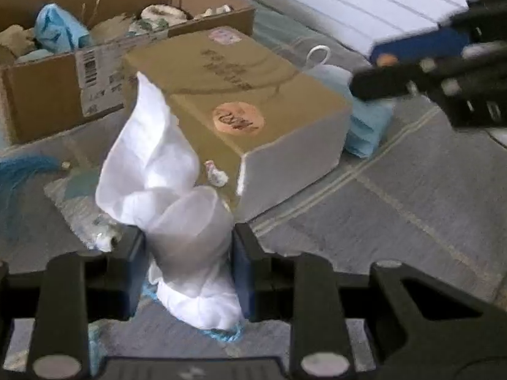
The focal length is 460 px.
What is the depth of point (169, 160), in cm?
14.6
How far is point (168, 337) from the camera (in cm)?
21.2
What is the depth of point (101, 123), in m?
0.346
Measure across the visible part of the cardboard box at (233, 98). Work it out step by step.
True size ≈ 14.0 cm
Opposite edges: (176, 37), (312, 182)
Size in pixels = √((312 - 176)² + (182 - 37)²) = 199 px
